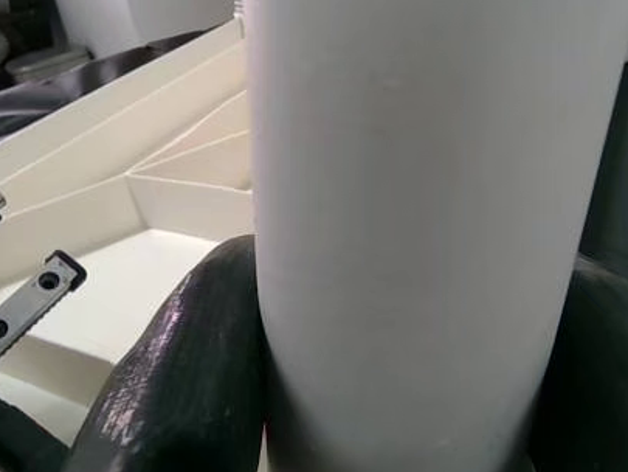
Which is farther from the spot the photo was taken from, the spot at 169,367 or the spot at 28,177?
A. the spot at 28,177 B. the spot at 169,367
A. the spot at 28,177
Camera distance of the spot at 75,132?
A. 0.423 metres B. 0.278 metres
A. 0.423 metres
Tell me how far into the scene the spot at 490,218 sits, measured from the camera.
A. 0.113 metres B. 0.056 metres C. 0.230 metres D. 0.027 metres
B. 0.056 metres
Tell me how far it is between the spot at 490,218 and the spot at 169,367.
A. 0.019 metres B. 0.011 metres C. 0.033 metres D. 0.058 metres
C. 0.033 metres
depth from camera for the spot at 224,367
A. 0.035 metres B. 0.061 metres C. 0.020 metres D. 0.012 metres
B. 0.061 metres
Report the depth value at the spot at 273,197.
A. 0.013 metres B. 0.062 metres C. 0.028 metres
B. 0.062 metres
How far is the spot at 323,309 from me, looking through this camera?
A. 0.031 metres B. 0.061 metres
B. 0.061 metres
